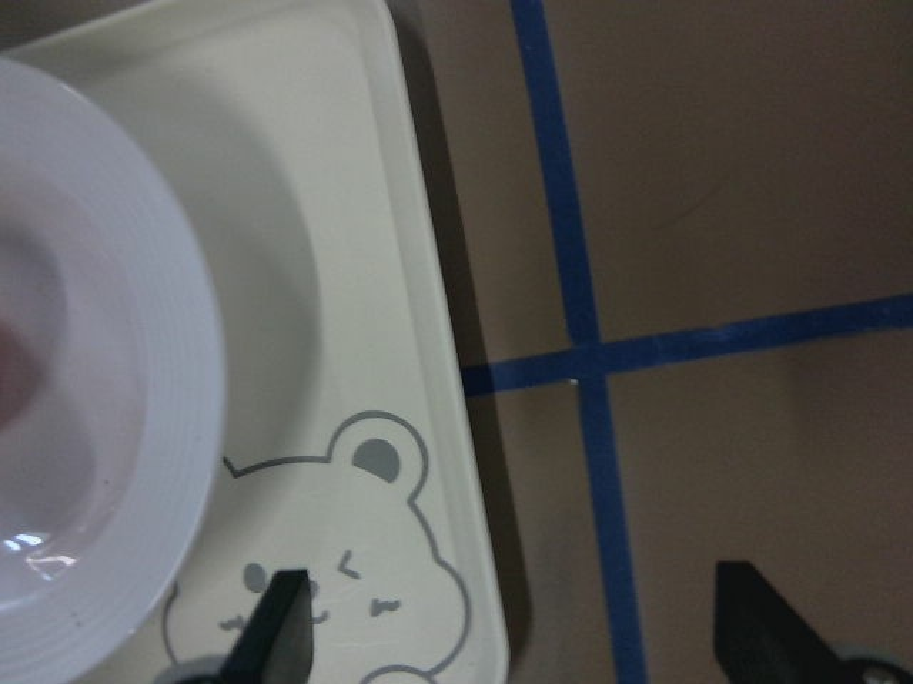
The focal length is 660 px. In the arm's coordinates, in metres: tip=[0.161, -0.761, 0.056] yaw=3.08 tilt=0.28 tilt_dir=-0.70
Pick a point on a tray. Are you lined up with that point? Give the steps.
Tray: at (267, 107)
Going straight down, the gripper lands at: (537, 525)
Offset right in the picture ≈ -0.087 m
Offset up in the picture ≈ 0.145 m
Picture right, in the arm's axes = (cos(yaw), sin(yaw)) = (cos(3.08), sin(3.08)) = (-0.998, 0.062)
Picture up, in the arm's axes = (-sin(yaw), cos(yaw)) = (-0.062, -0.998)
Move = offset right × picture right + offset up × picture up = -0.087 × (-0.998, 0.062) + 0.145 × (-0.062, -0.998) = (0.078, -0.150) m
Target = tip + move = (0.161, -0.761) + (0.078, -0.150) = (0.239, -0.911) m
Distance to move = √(0.078² + (-0.150)²) = 0.169 m
Lined up (within 0.02 m)? 0.169 ≥ 0.02, so no
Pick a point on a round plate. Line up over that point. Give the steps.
Round plate: at (111, 356)
Going straight down, the gripper lands at: (537, 525)
Offset right in the picture ≈ -0.153 m
Offset up in the picture ≈ 0.061 m
Picture right, in the arm's axes = (cos(yaw), sin(yaw)) = (cos(3.08), sin(3.08)) = (-0.998, 0.062)
Picture up, in the arm's axes = (-sin(yaw), cos(yaw)) = (-0.062, -0.998)
Move = offset right × picture right + offset up × picture up = -0.153 × (-0.998, 0.062) + 0.061 × (-0.062, -0.998) = (0.149, -0.070) m
Target = tip + move = (0.161, -0.761) + (0.149, -0.070) = (0.310, -0.831) m
Distance to move = √(0.149² + (-0.070)²) = 0.165 m
Lined up before the move (within 0.02 m)? 0.165 ≥ 0.02, so no
